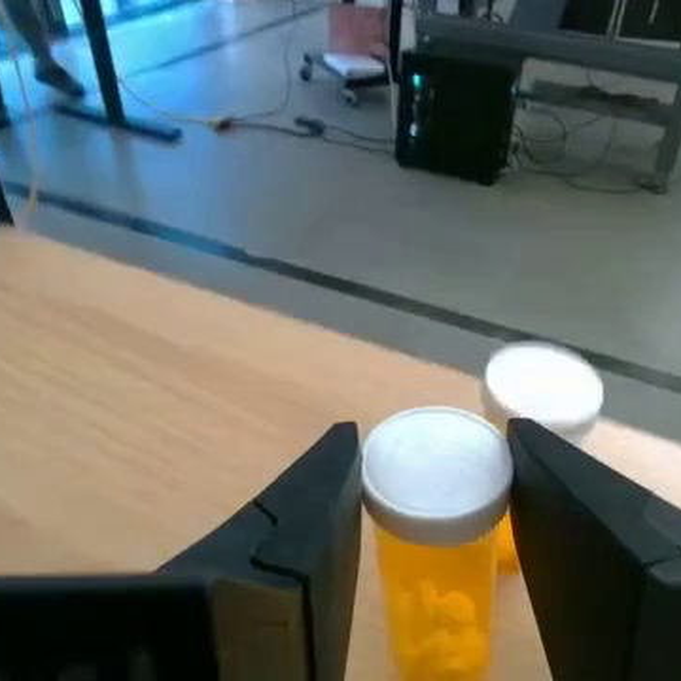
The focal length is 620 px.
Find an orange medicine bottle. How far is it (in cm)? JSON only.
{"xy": [437, 460], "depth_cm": 10.1}
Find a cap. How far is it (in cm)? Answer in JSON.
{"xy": [543, 386], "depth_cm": 13.7}
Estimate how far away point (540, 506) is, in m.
0.085
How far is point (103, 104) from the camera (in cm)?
289.5
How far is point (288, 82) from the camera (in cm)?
341.9
